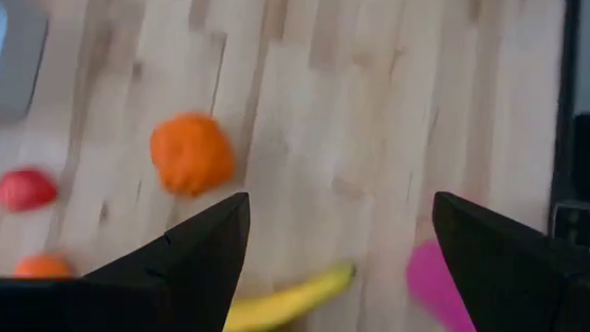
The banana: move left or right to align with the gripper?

right

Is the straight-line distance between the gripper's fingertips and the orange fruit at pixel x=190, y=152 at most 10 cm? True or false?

false

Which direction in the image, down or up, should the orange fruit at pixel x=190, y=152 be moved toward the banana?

down

